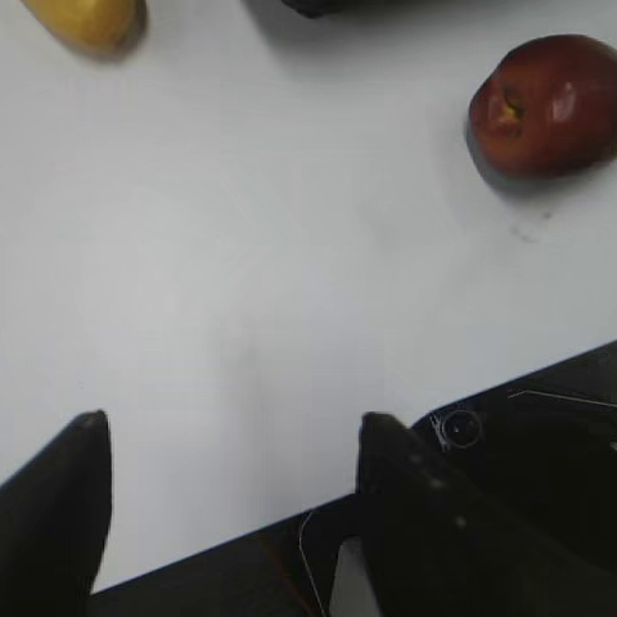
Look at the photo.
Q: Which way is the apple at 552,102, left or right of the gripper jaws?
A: right
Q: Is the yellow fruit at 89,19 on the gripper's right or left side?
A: left
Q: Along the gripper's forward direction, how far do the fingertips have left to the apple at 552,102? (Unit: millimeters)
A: 208
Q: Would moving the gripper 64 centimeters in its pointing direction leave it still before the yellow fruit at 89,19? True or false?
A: False
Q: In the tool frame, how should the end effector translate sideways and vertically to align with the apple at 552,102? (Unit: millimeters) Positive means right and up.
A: 149, 50
